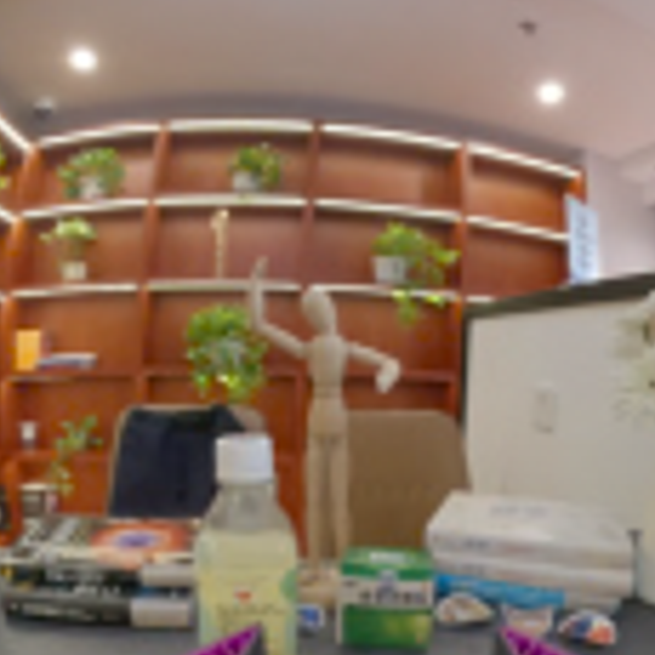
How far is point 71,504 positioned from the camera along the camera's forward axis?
2327 millimetres

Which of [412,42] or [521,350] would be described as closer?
[521,350]

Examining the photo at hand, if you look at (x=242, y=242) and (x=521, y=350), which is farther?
(x=242, y=242)

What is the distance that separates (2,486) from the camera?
2.216 m

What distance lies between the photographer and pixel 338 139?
2.620 meters

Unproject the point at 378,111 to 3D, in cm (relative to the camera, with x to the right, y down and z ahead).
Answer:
(25.2, -122.8, 258.6)

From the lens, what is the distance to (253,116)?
2.506m

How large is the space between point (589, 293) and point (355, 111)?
2055 mm

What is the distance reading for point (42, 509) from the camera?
2.273m

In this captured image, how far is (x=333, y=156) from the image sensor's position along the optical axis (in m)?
2.680

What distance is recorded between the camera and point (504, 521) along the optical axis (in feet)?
1.700

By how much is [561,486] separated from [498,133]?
233.1 cm

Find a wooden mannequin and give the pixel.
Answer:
[327,367]

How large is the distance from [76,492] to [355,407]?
5.239 ft

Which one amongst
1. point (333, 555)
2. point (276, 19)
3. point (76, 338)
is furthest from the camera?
point (76, 338)

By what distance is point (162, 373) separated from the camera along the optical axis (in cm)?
240.2

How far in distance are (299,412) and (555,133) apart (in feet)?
7.127

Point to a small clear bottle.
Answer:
[253, 589]

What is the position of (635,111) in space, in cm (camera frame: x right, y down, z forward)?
(155.8, -127.3, 209.4)
